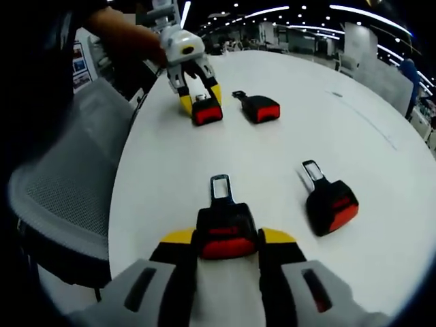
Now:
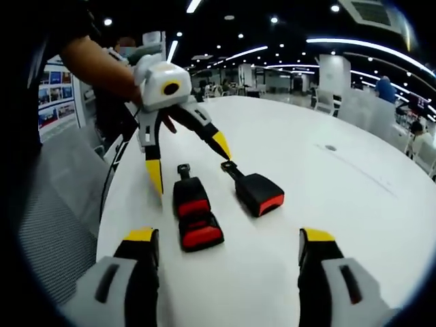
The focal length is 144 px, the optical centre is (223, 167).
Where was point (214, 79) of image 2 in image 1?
[233, 35]
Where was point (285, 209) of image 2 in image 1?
[282, 122]
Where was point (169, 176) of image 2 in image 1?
hidden
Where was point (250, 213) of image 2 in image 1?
[251, 121]
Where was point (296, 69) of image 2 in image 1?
[321, 32]
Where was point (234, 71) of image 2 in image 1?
[255, 28]
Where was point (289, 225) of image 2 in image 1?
[284, 134]
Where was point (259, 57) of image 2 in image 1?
[280, 16]
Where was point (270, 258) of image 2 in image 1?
[264, 150]
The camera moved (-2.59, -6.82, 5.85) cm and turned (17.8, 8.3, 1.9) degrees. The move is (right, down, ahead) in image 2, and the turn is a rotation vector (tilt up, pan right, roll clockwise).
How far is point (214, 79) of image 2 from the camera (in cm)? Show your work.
Same point in image 1: (233, 35)
Lens distortion: too large to triangulate
Depth by eye ≈ 575.9 cm
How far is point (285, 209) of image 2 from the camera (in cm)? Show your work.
Same point in image 1: (282, 122)
Lens distortion: too large to triangulate
Depth by eye ≈ 19.2 cm
